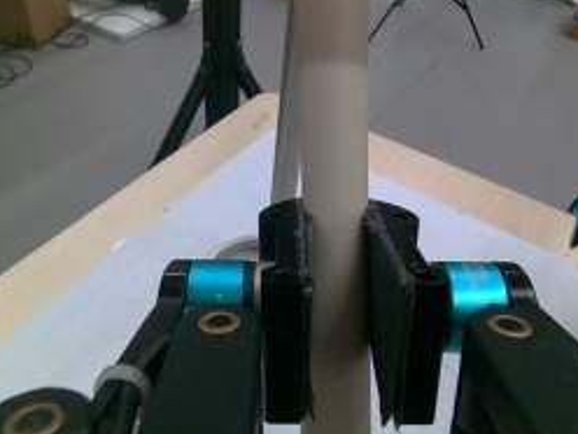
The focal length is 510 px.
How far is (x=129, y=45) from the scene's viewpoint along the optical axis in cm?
209.0

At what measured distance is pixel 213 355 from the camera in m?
0.06

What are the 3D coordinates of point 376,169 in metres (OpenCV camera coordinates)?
(0.110, -0.060, 0.638)

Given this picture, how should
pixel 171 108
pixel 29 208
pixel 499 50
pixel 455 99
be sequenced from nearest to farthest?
pixel 29 208 → pixel 171 108 → pixel 455 99 → pixel 499 50

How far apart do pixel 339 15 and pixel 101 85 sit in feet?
6.37

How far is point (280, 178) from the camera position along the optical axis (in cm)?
35.0

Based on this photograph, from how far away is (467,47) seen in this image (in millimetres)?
2479

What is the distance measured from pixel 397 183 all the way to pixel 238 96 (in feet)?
3.30

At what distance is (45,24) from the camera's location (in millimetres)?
2013

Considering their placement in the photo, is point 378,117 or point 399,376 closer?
point 399,376

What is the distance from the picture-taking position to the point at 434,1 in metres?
2.88

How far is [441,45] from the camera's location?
2.46 meters

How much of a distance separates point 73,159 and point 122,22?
911 mm

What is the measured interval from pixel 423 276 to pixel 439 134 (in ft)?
6.32

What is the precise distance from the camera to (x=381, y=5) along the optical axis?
272.2 centimetres

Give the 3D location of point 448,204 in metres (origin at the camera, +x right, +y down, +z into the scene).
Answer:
(0.189, -0.015, 0.601)

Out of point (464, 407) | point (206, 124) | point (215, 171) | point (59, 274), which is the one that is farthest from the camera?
point (206, 124)

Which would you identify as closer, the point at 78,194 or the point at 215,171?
the point at 215,171

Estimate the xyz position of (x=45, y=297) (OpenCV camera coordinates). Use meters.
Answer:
(-0.212, 0.070, 0.437)

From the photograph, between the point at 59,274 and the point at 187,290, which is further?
the point at 59,274

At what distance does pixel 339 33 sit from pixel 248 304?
0.05 m

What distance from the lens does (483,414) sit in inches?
2.74

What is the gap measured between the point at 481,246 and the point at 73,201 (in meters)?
1.19
